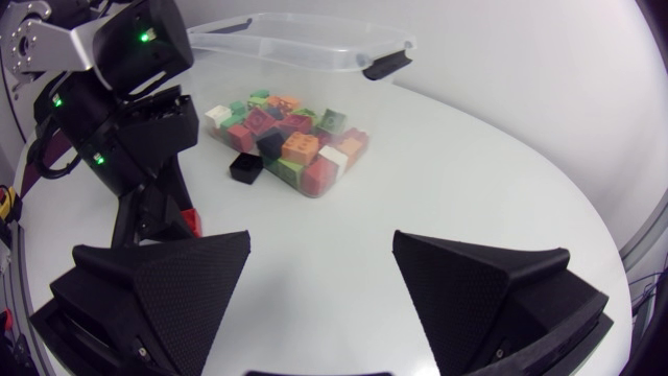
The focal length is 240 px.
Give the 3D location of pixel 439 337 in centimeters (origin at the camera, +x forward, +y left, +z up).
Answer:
(6.0, -3.9, -5.5)

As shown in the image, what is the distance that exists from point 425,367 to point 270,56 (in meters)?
0.286

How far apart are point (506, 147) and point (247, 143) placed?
512mm

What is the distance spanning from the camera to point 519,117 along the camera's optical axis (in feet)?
1.398

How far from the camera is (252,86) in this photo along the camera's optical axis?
0.215 m

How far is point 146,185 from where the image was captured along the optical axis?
146mm

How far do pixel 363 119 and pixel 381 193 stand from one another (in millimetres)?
96

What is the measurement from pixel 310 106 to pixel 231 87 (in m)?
0.115

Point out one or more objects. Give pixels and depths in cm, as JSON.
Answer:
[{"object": "black brick", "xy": [247, 166], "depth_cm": 28.2}, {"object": "container", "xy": [303, 57], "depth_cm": 14.4}]

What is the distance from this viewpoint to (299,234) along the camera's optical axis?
0.244 m

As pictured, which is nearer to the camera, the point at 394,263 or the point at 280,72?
the point at 280,72

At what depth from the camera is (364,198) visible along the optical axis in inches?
11.19

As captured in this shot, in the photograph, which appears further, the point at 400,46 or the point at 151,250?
the point at 400,46

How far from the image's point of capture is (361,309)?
7.42 inches

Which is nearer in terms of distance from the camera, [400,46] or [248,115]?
[400,46]

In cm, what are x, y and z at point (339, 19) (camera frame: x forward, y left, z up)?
(28.1, -2.1, 22.0)

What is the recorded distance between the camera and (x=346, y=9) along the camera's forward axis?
1.680 feet

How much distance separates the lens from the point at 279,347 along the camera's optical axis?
0.159 m
